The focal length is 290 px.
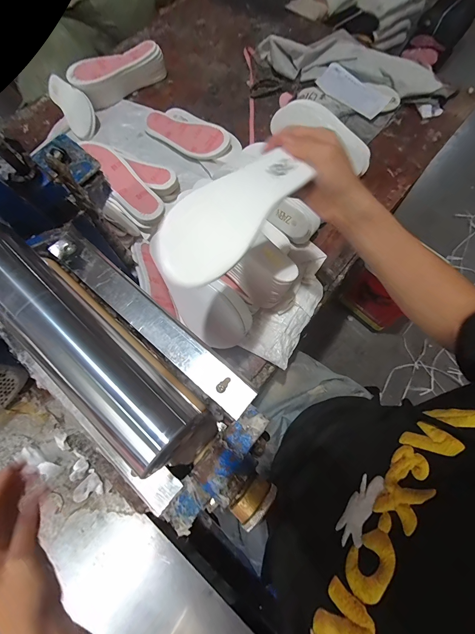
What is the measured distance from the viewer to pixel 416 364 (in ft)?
4.209

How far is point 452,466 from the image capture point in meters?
0.213

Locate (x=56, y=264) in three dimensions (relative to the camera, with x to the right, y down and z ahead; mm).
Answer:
(-193, -55, 311)

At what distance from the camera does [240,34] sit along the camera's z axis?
0.835 metres

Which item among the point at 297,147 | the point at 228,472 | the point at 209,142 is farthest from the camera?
the point at 209,142

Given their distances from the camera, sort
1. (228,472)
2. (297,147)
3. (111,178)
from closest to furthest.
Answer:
(228,472) < (297,147) < (111,178)

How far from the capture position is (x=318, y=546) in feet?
0.909

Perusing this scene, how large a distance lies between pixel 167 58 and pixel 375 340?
1277mm

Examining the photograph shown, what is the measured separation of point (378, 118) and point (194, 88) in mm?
481

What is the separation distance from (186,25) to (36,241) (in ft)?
3.068

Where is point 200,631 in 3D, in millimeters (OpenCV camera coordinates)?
(-54, 452, 423)

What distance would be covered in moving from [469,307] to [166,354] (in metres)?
0.374

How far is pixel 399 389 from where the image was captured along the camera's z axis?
4.084 feet

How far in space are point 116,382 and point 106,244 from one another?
266 mm

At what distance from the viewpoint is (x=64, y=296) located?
0.766 ft

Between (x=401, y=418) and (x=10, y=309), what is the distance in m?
0.381

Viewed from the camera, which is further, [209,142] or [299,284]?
[209,142]

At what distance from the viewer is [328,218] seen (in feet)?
1.209

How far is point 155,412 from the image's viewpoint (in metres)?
0.197

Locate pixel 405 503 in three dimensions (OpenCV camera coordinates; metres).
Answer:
(0.126, 0.139, 0.218)

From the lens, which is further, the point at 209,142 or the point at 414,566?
the point at 209,142

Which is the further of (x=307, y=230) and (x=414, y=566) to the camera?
(x=307, y=230)

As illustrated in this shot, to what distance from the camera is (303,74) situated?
2.519ft
